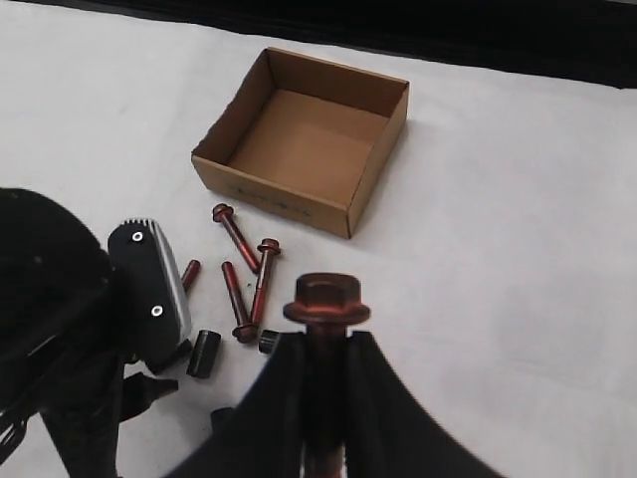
**Question:** Order the copper bolt at [325, 300] and the brown cardboard box at [270, 199] by distance to the camera: which is closest?
**Answer:** The copper bolt sits closer.

**Question:** How long would a straight line from the copper bolt at [325, 300] to the brown cardboard box at [270, 199] be?
**Answer:** I'd say 316 millimetres.

**Question:** Out of point [518, 312] and point [305, 340], which is closer in?
**Answer:** Point [305, 340] is in front.

**Question:** Point [527, 15]: how much farther than point [555, 447]?
**Answer:** 167 millimetres.

**Question:** Now find how far point [542, 330] is from point [527, 15].
**Answer:** Straight line: 322 millimetres.

